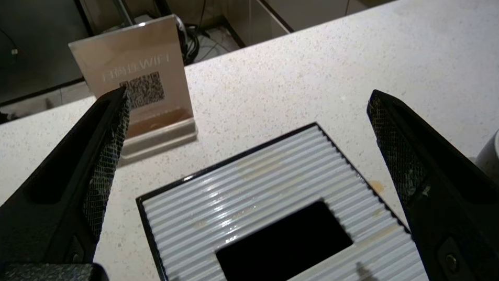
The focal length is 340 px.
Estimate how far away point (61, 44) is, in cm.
163.2
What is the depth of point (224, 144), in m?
0.417
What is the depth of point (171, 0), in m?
1.673
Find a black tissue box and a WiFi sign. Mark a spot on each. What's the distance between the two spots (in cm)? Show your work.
Black tissue box: pixel (284, 218), depth: about 19.5 cm
WiFi sign: pixel (137, 82), depth: about 36.9 cm
Gap in the image plane: about 15.8 cm
Depth gap = 36.9 - 19.5 = 17.4 cm
Distance = sqrt(gap in the image plane^2 + depth gap^2) = sqrt(15.8^2 + 17.4^2) = 23.5 cm
